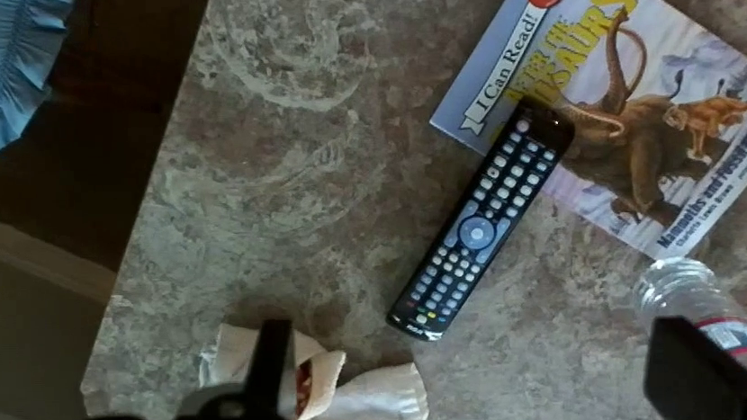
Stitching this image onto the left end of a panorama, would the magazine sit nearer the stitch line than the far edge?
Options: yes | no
yes
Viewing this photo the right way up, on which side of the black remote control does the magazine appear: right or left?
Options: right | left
right
